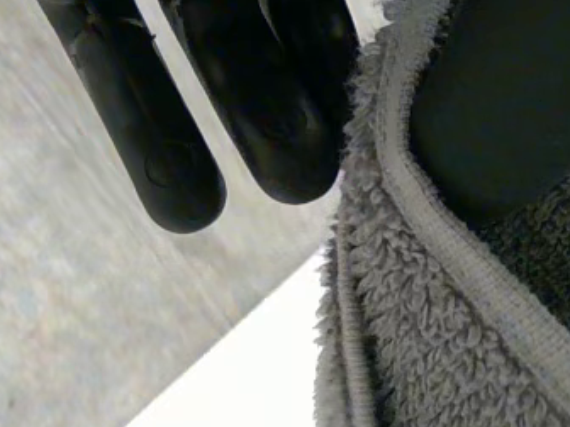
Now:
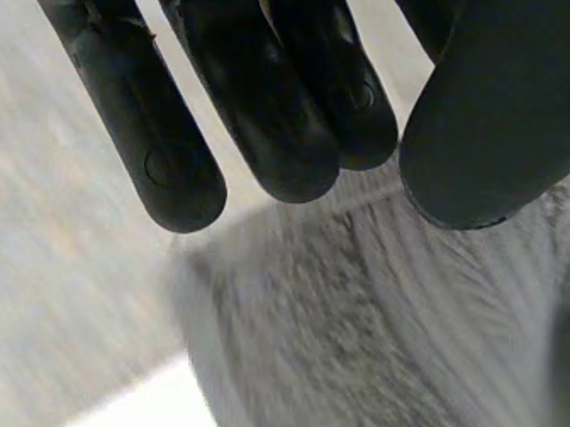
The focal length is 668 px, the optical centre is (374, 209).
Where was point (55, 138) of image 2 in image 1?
out of view
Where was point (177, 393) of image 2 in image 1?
out of view
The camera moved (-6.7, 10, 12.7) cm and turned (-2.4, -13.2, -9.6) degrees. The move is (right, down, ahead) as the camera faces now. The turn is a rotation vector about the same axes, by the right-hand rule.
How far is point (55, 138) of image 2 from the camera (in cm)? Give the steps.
In image 1: out of view, so can't triangulate
Depth by eye ≈ 54.1 cm
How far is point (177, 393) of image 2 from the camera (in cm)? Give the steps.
In image 1: out of view, so can't triangulate
Depth by eye ≈ 54.3 cm
